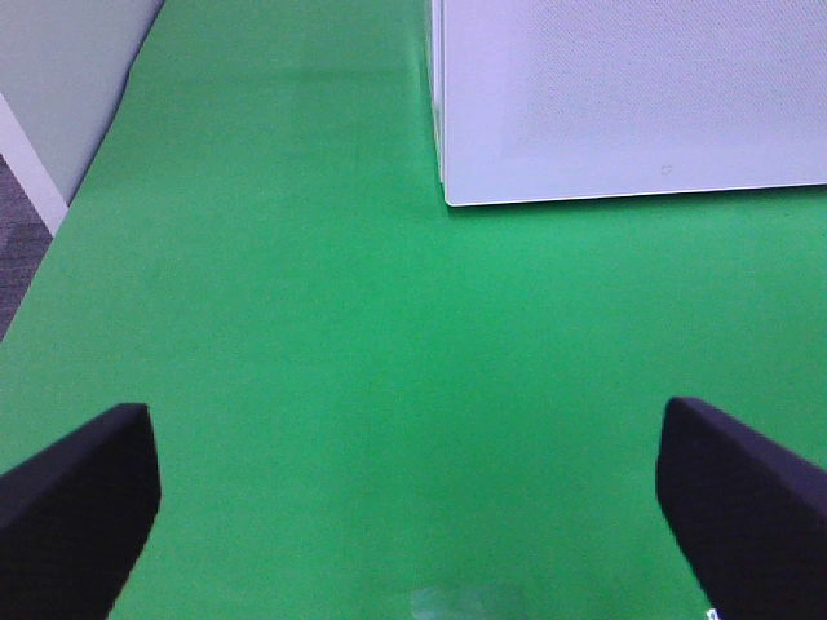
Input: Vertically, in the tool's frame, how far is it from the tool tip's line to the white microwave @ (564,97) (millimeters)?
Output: Up by 31 mm
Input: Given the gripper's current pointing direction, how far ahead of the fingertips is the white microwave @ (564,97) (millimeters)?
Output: 393 mm
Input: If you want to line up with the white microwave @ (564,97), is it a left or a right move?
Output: Right
